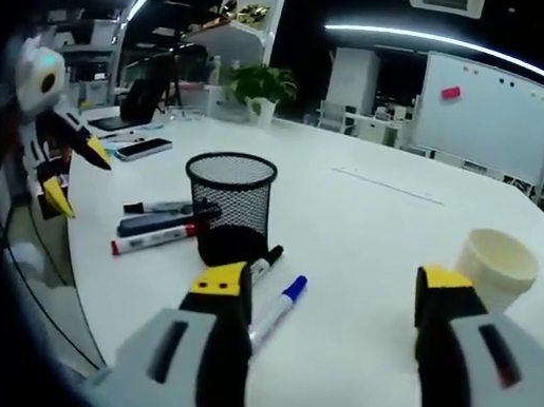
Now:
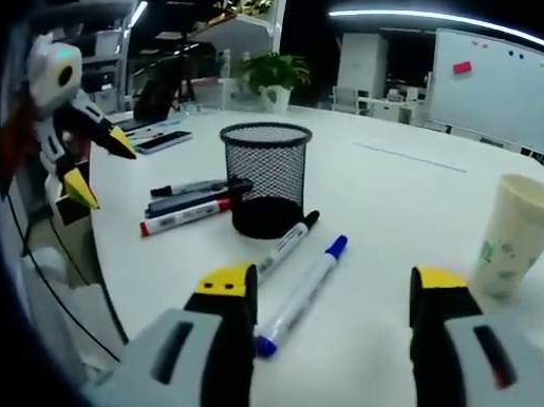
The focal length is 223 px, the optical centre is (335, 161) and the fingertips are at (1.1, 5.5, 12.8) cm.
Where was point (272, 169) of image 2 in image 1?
[236, 203]
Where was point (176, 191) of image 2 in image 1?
[148, 209]
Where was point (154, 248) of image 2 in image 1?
[124, 267]
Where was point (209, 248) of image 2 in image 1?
[175, 272]
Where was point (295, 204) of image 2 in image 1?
[260, 234]
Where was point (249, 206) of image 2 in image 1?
[214, 233]
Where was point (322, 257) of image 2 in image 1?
[279, 299]
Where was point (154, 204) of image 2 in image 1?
[126, 221]
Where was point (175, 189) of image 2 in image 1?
[147, 207]
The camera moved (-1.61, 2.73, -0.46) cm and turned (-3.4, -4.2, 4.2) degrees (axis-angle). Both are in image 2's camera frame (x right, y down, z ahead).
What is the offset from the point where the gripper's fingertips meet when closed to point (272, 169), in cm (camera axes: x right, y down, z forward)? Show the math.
Match in image 1: (236, 203)
Lens distortion: too large to triangulate
Depth ~ 17.6 cm
Right of the camera = (x - centre x) * depth / focal length = (272 - 335) * 17.6 / 223 = -5.0 cm
Down from the camera = (y - centre y) * depth / focal length = (169 - 161) * 17.6 / 223 = 0.6 cm
Offset = (right, down, depth) - fingertips = (-5.0, 0.6, 17.6) - (1.1, 5.5, 12.8) = (-6.1, -4.9, 4.8) cm
Would closing now pinch that exact spot? no
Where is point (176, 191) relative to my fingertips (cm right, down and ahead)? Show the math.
Match in image 1: (148, 209)
Lens distortion: too large to triangulate
Depth ~ 23.8 cm
Right of the camera ~ -20.9 cm
Down from the camera ~ 3.9 cm
Offset = (right, down, depth) - fingertips = (-20.9, 3.9, 23.8) - (1.1, 5.5, 12.8) = (-22.0, -1.6, 11.0) cm
Would closing now pinch that exact spot? no
